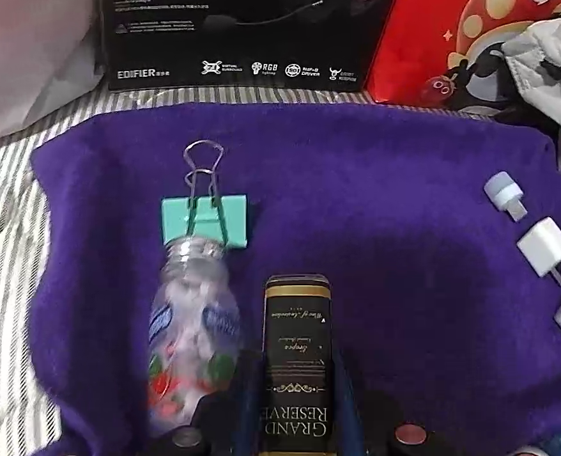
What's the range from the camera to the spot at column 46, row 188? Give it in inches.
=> 7.0 inches, roughly.
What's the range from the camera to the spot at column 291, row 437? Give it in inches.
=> 4.0 inches, roughly.
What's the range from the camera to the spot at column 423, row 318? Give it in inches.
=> 7.5 inches, roughly.
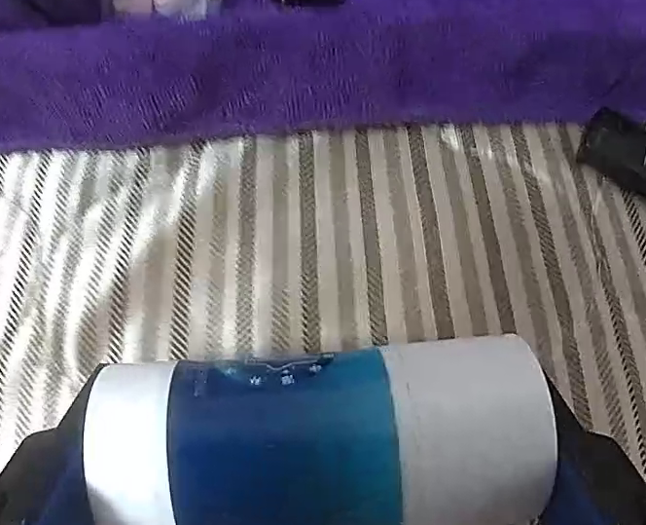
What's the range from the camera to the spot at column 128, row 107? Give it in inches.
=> 5.9 inches, roughly.
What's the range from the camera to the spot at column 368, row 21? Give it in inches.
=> 5.5 inches, roughly.
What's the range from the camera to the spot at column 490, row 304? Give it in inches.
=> 5.7 inches, roughly.
